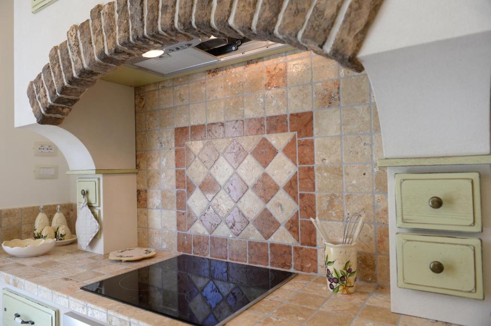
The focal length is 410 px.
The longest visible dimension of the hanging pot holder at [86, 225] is 0.25 m.
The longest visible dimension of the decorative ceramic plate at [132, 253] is 0.21 m.
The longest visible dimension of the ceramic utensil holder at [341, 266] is 0.18 m.
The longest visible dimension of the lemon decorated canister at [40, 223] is 0.17 m.
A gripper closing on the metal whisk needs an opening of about 0.06 m.
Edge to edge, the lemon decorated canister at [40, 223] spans 0.08 m.
